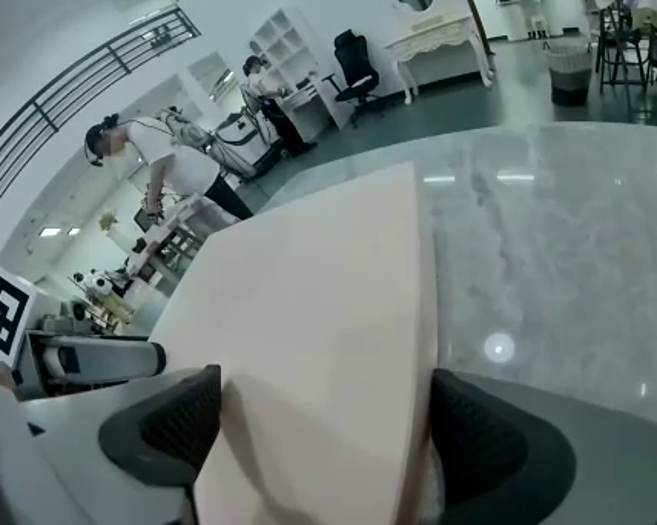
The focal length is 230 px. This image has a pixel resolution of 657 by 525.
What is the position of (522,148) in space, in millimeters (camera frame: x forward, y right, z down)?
(177, 194, -113)

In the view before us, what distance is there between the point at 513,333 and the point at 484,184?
13.6 centimetres

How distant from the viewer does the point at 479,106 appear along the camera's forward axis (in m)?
1.586

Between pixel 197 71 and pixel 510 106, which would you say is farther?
pixel 197 71

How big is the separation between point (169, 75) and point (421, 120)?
156.55 inches

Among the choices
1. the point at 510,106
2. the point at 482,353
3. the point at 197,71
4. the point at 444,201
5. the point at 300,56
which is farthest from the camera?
the point at 197,71

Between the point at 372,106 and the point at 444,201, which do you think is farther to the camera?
the point at 372,106

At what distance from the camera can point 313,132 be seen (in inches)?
132.62

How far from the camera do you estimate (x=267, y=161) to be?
354.3cm

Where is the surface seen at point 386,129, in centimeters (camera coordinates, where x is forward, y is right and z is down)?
(219.7, 60.9, -139.5)

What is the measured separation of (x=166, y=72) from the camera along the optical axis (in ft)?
8.738

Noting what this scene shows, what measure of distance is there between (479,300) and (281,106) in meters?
3.614

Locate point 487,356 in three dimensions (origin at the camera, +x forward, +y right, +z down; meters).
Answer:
(0.110, 0.088, 0.053)

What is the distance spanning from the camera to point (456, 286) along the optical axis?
14.5cm

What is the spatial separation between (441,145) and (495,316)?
221 millimetres

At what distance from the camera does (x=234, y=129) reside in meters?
3.069

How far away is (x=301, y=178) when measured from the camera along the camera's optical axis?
41.2 centimetres

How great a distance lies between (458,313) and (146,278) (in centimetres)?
435.2

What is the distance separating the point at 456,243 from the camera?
0.164 m

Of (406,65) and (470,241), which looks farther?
(406,65)

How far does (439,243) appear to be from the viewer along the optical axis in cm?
17.2

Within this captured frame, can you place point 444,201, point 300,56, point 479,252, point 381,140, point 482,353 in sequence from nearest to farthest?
point 482,353 < point 479,252 < point 444,201 < point 381,140 < point 300,56

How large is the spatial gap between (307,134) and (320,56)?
1.152 meters
